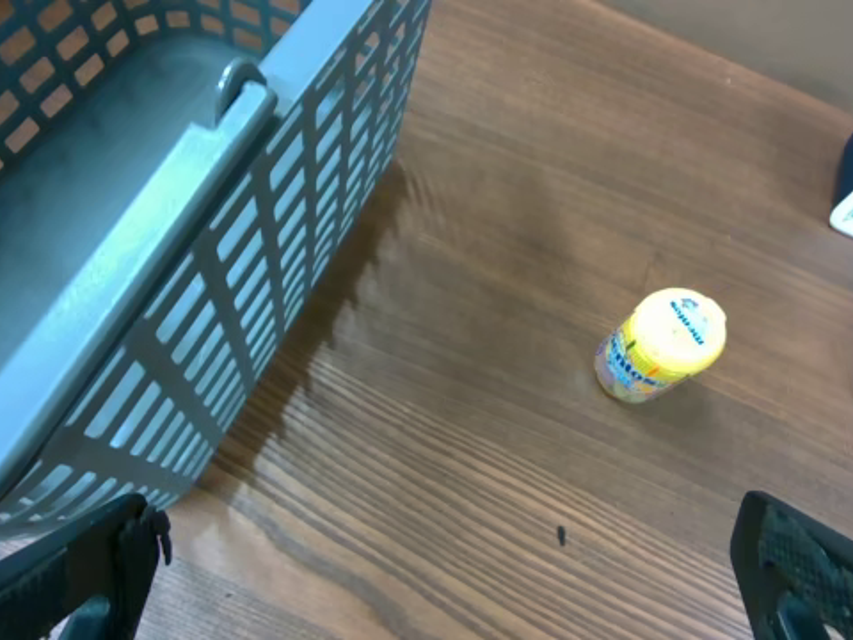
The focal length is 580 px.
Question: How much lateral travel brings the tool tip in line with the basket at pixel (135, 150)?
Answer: Left 23.8 cm

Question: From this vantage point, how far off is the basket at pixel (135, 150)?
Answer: 43.6 cm

